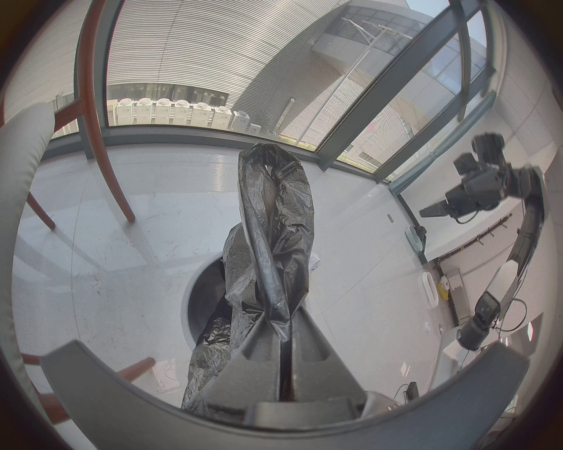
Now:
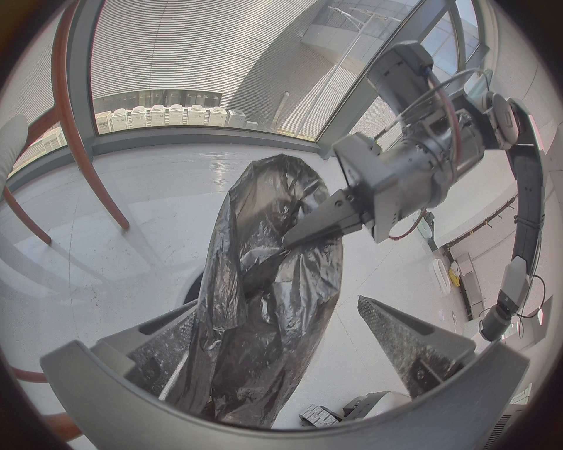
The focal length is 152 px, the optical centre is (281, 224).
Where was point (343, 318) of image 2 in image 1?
[328, 319]
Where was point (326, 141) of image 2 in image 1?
[326, 152]
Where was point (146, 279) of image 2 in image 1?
[148, 271]
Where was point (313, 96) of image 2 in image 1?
[317, 106]
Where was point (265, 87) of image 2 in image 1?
[272, 94]
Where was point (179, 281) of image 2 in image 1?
[179, 275]
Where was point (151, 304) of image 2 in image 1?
[152, 294]
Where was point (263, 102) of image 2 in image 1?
[269, 109]
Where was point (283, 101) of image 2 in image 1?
[288, 109]
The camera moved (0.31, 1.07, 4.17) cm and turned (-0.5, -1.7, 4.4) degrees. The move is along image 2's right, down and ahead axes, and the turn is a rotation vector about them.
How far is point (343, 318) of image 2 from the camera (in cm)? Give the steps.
Same point in image 1: (328, 319)
Lens distortion: too large to triangulate
Depth by eye ≈ 51.4 cm
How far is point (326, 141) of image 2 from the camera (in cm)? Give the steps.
Same point in image 1: (326, 152)
Lens distortion: too large to triangulate
Depth by eye ≈ 109.7 cm
